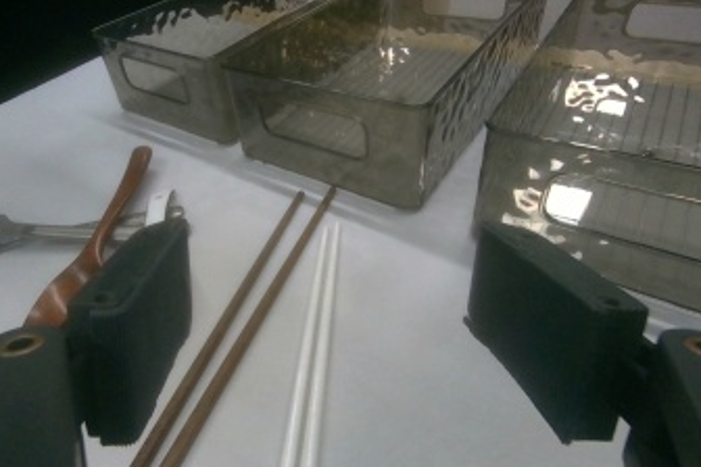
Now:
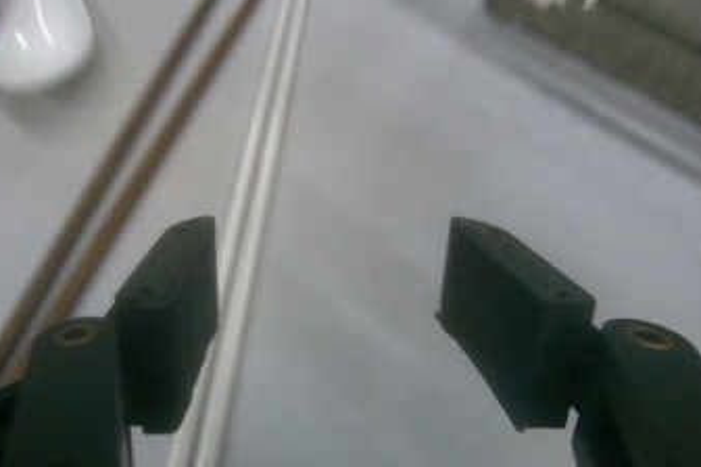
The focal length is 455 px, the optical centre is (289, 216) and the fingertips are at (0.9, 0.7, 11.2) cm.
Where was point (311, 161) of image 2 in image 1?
[355, 359]
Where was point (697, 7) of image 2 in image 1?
[659, 229]
